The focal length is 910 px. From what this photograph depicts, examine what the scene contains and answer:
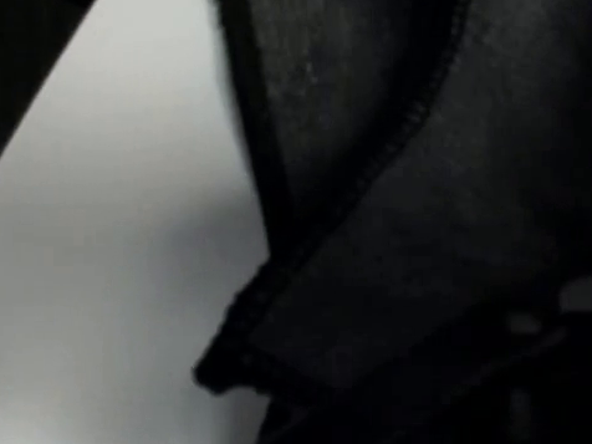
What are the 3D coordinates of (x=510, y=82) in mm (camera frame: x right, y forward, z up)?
(36, 149, 23)

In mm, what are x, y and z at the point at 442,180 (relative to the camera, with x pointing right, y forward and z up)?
(25, 158, 7)

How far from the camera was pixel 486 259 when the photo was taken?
15.8cm

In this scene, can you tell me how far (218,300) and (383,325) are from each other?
46 millimetres

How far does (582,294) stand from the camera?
0.438ft

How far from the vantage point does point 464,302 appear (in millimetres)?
161

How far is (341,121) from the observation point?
0.173 meters

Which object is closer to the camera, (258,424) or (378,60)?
(378,60)

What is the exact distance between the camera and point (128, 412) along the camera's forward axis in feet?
0.664

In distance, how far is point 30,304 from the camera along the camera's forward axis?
0.666ft

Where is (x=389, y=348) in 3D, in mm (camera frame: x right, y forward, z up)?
(17, 166, -23)

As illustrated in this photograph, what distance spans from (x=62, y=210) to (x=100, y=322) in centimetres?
2.4

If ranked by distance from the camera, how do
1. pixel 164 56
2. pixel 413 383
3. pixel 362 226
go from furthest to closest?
pixel 164 56
pixel 362 226
pixel 413 383

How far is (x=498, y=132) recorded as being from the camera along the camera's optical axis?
0.501 ft

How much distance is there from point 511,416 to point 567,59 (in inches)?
2.39

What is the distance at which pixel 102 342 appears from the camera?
0.202 m

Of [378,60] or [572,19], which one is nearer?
[572,19]

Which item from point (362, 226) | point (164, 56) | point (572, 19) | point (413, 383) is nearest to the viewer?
point (413, 383)

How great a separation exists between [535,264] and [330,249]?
3.7 centimetres

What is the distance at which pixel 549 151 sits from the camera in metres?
0.150

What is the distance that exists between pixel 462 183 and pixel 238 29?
0.178 ft

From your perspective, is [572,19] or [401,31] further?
[401,31]
